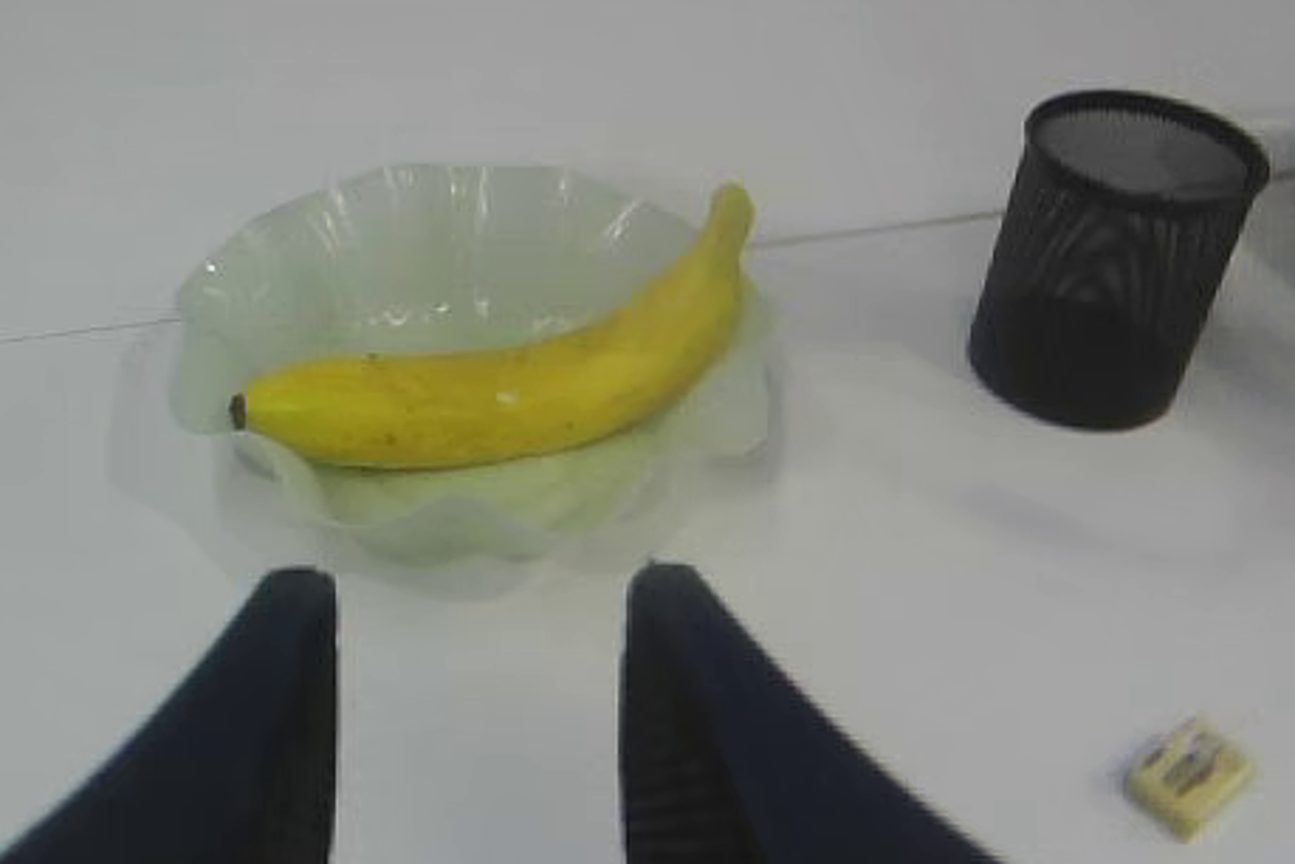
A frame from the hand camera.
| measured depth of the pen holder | 496mm |
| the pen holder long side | 130mm |
